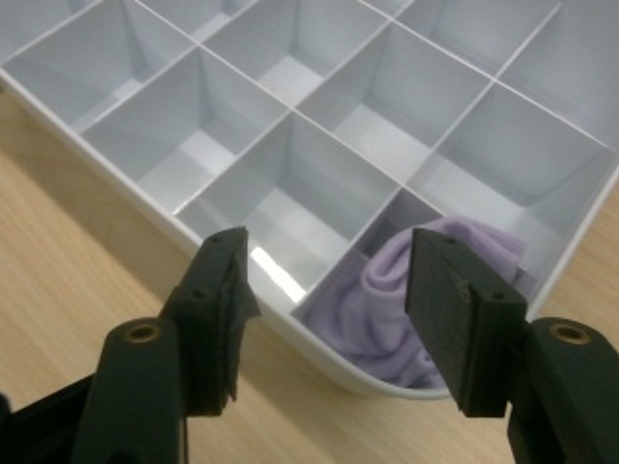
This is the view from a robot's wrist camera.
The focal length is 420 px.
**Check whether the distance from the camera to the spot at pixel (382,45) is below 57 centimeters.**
Yes

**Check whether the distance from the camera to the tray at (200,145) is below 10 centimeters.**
No

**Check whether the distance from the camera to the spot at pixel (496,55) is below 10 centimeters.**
No

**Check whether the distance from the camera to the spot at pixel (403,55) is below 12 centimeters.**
No

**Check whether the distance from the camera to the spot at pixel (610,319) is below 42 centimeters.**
Yes

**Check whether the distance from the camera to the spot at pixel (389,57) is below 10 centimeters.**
No

